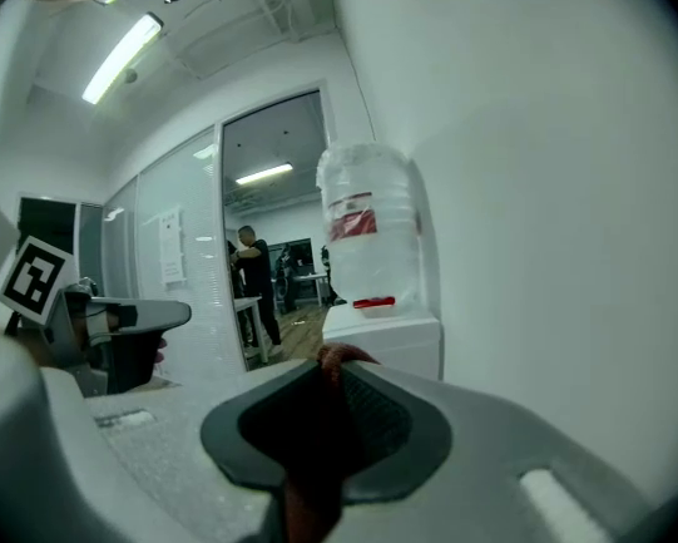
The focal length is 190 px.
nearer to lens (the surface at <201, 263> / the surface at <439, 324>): surface at <439, 324>
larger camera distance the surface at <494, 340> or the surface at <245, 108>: surface at <245, 108>
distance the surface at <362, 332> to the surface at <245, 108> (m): 1.87
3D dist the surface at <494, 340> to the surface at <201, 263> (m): 1.71
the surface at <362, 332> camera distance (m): 0.42
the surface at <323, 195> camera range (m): 0.50
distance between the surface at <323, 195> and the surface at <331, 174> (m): 0.06
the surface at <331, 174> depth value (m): 0.45
